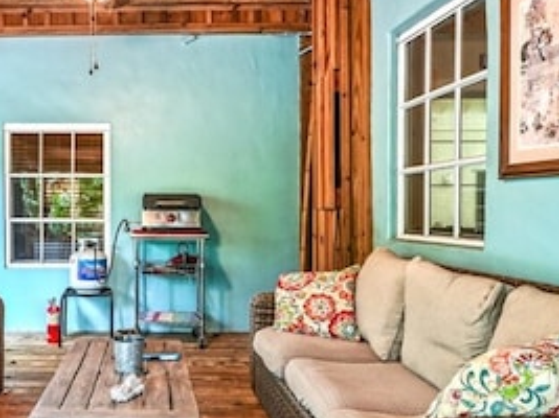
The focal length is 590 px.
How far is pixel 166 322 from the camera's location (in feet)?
17.2

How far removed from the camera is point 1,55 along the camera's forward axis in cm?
509

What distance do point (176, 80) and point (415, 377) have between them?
11.9ft

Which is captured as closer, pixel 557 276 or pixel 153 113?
pixel 557 276

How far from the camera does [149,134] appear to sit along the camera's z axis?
541 centimetres

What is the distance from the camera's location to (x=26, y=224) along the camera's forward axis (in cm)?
520

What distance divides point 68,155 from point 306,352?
3.25 m

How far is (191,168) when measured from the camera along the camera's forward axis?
18.1ft

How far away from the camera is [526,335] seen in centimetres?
217

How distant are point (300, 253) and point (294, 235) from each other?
20cm

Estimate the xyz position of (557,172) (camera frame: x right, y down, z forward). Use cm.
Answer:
(101, -13, 264)

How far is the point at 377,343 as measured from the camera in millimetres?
3142

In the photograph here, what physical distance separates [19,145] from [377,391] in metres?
4.07

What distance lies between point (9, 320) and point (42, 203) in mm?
1168

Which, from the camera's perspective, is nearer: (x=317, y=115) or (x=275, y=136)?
(x=317, y=115)

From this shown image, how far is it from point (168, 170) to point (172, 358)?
3019mm

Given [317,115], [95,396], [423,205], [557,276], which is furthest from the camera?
[317,115]

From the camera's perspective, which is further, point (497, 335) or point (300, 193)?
point (300, 193)

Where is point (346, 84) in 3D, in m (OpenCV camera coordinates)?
(0.42, -0.90, 4.59)

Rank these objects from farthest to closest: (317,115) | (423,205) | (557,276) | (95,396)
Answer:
1. (317,115)
2. (423,205)
3. (557,276)
4. (95,396)

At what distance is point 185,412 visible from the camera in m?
2.00

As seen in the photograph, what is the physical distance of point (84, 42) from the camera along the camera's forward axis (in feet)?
17.3

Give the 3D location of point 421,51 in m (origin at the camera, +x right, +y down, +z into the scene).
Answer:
(0.82, -0.98, 4.08)
